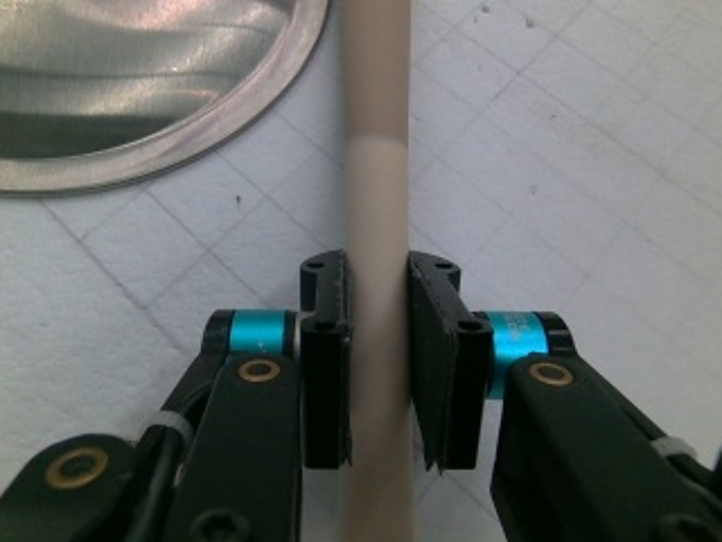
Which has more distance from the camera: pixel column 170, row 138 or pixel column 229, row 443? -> pixel column 170, row 138
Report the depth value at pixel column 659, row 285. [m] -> 0.125 m
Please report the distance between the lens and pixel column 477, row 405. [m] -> 0.074 m
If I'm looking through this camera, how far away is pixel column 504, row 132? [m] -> 0.135 m
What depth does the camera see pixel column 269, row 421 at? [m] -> 0.057 m
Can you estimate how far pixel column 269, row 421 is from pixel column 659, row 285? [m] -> 0.109 m
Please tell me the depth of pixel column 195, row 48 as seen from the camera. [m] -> 0.130 m
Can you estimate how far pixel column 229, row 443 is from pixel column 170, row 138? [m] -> 0.092 m
